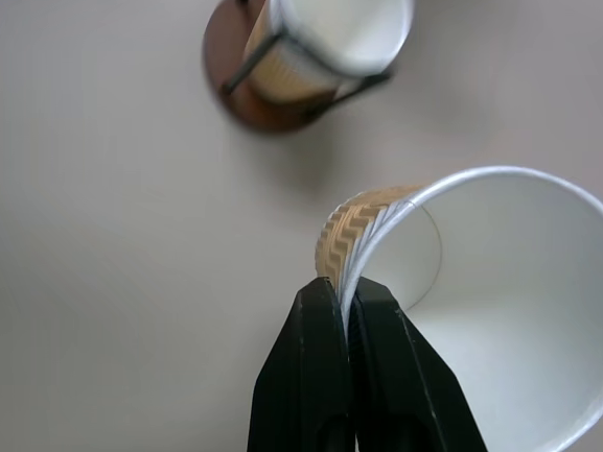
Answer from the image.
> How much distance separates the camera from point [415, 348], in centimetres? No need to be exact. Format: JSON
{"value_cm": 7}
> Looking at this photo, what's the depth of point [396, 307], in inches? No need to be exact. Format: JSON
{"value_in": 3}
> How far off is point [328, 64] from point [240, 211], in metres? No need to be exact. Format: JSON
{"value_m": 0.12}
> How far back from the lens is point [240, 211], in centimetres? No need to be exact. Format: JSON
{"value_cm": 29}
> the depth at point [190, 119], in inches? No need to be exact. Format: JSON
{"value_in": 11}
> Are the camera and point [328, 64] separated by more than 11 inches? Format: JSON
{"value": false}
